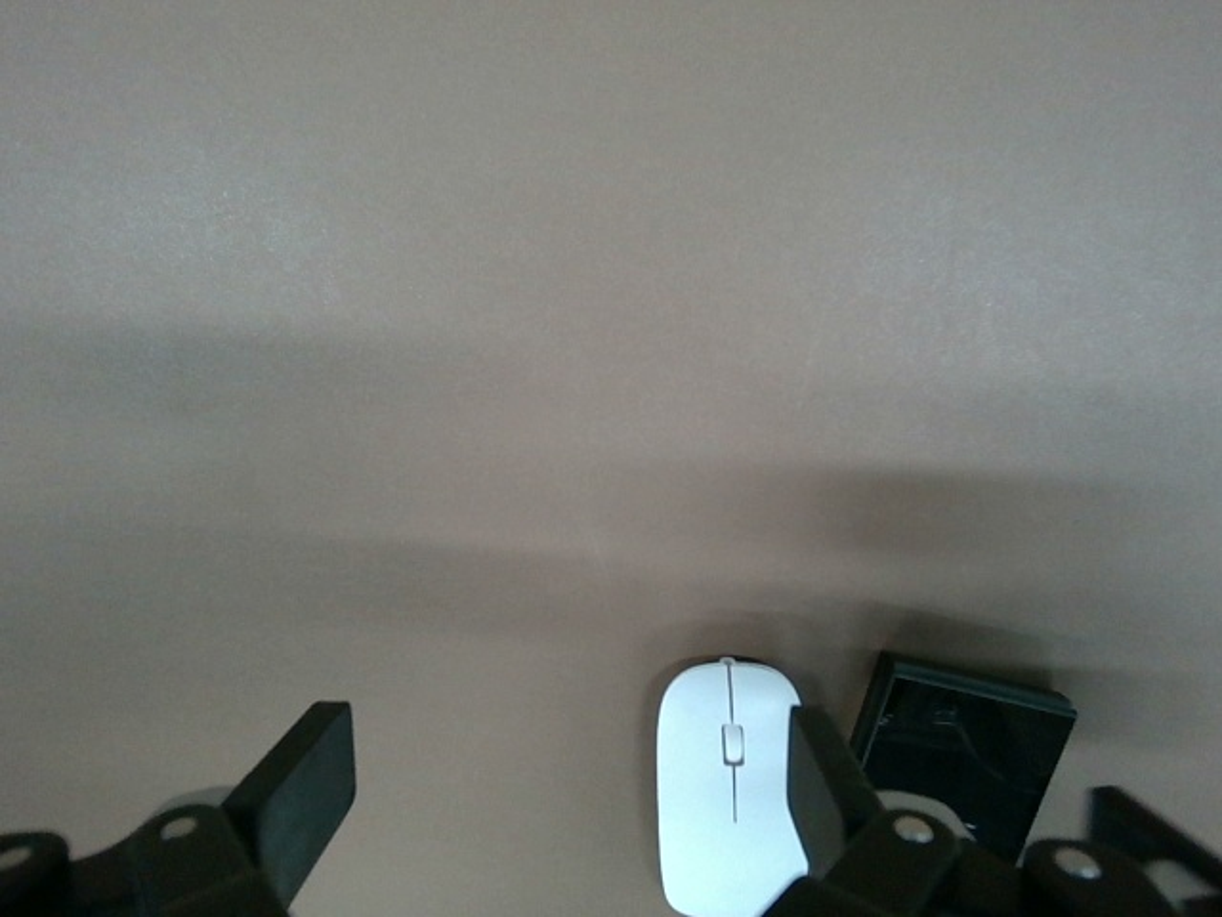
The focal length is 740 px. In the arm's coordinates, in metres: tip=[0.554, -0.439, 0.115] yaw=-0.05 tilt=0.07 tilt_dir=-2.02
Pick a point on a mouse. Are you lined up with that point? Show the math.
Mouse: pixel (726, 784)
Spot straight below the gripper: (599, 580)
Offset right in the picture: about 0.047 m
Offset up in the picture: about -0.072 m
Picture right, in the arm's axes = (cos(yaw), sin(yaw)) = (cos(-0.05), sin(-0.05)) = (0.999, -0.050)
Picture up, in the arm's axes = (-sin(yaw), cos(yaw)) = (0.050, 0.999)
Move = offset right * picture right + offset up * picture up = 0.047 * (0.999, -0.050) + (-0.072) * (0.050, 0.999) = (0.043, -0.074) m
Target = tip + move = (0.554, -0.439) + (0.043, -0.074) = (0.597, -0.513) m
Length of the move = sqrt(0.043^2 + (-0.074)^2) = 0.086 m
Lined up (within 0.02 m)? 0.086 >= 0.02, so no
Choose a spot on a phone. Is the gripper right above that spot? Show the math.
Phone: pixel (959, 747)
Spot straight below the gripper: (599, 580)
Offset right in the picture: about 0.132 m
Offset up in the picture: about -0.060 m
Picture right, in the arm's axes = (cos(yaw), sin(yaw)) = (cos(-0.05), sin(-0.05)) = (0.999, -0.050)
Picture up, in the arm's axes = (-sin(yaw), cos(yaw)) = (0.050, 0.999)
Move = offset right * picture right + offset up * picture up = 0.132 * (0.999, -0.050) + (-0.060) * (0.050, 0.999) = (0.129, -0.067) m
Target = tip + move = (0.554, -0.439) + (0.129, -0.067) = (0.683, -0.506) m
Length of the move = sqrt(0.129^2 + (-0.067)^2) = 0.145 m
Lined up (within 0.02 m)? 0.145 >= 0.02, so no
